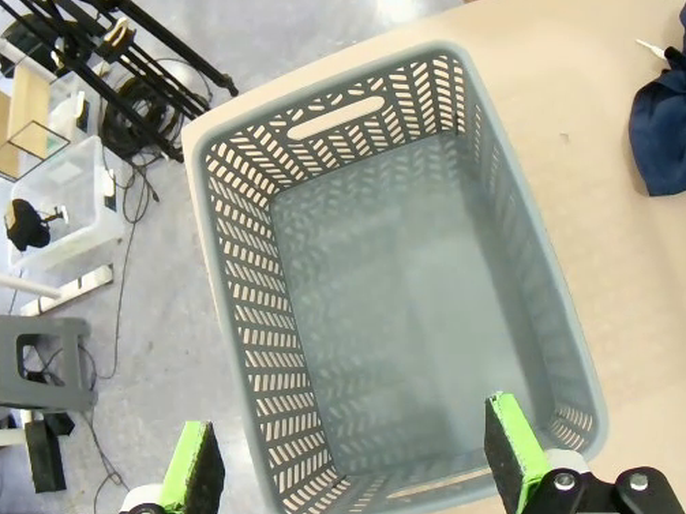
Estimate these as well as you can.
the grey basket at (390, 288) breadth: 22 cm.
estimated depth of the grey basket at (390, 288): 43 cm.
